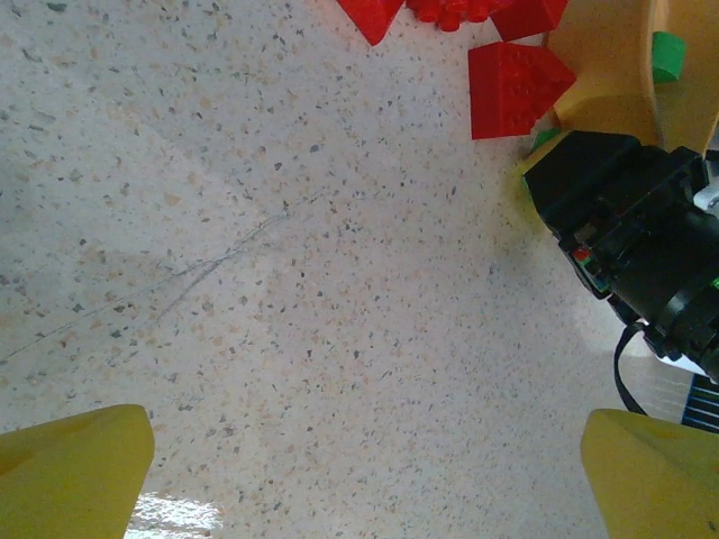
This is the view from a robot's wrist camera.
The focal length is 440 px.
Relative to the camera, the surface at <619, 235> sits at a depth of 21 cm.
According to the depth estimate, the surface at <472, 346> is 27 cm from the camera.
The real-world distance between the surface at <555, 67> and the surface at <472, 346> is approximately 17 cm.
